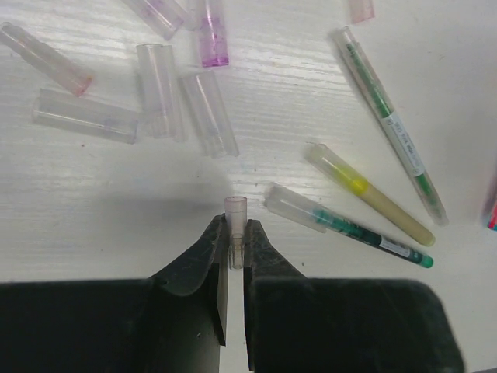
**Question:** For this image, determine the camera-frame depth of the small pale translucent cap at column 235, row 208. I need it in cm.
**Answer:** 14.8 centimeters

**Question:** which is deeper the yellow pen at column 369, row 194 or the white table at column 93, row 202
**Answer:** the yellow pen

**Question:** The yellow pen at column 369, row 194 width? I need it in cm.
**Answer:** 1.1 centimeters

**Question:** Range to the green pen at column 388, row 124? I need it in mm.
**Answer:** 173 millimeters

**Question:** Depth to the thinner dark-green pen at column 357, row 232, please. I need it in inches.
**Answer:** 7.5 inches

